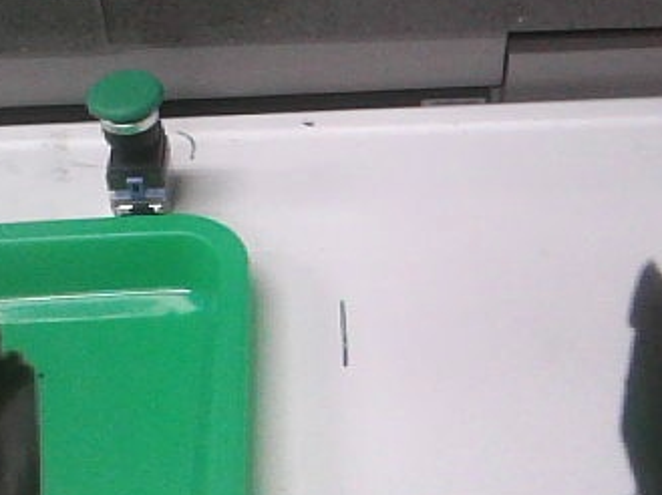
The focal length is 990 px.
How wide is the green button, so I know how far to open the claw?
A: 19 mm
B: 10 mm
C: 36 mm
C: 36 mm

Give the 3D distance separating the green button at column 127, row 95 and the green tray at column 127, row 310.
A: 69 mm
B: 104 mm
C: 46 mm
B: 104 mm

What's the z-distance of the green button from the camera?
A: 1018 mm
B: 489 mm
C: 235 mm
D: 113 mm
B: 489 mm

